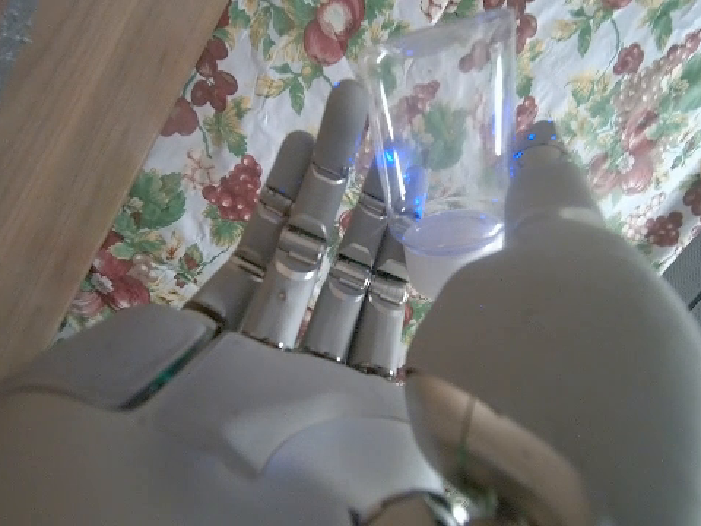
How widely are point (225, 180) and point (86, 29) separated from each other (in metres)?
0.235

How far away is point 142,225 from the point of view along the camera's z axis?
47.5cm

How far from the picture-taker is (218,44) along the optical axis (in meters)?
0.429

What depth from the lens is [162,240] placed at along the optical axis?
1.584 ft

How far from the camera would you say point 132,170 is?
0.421 meters

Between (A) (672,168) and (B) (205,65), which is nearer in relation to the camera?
(B) (205,65)

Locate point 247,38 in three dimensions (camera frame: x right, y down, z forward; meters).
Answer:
(-0.130, -0.262, 0.430)

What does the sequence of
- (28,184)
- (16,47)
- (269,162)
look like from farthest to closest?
1. (269,162)
2. (28,184)
3. (16,47)

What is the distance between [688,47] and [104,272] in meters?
0.918

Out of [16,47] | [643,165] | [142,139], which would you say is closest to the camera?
[16,47]

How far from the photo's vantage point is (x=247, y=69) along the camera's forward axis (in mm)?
437

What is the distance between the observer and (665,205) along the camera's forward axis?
0.567 m

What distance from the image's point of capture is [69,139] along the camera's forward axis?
28.2 centimetres

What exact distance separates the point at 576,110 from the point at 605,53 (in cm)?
7.7

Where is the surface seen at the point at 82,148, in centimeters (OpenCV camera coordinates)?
(-23.7, -9.4, 30.4)

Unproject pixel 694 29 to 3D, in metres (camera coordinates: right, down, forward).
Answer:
(0.511, -0.319, 0.476)

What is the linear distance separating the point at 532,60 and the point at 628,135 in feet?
0.683

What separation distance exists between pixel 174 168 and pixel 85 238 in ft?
0.430

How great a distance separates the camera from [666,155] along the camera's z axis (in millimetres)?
532

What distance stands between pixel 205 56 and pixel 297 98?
0.392 ft

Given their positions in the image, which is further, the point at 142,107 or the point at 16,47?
the point at 142,107

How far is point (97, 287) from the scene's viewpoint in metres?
0.492

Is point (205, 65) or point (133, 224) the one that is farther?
point (133, 224)
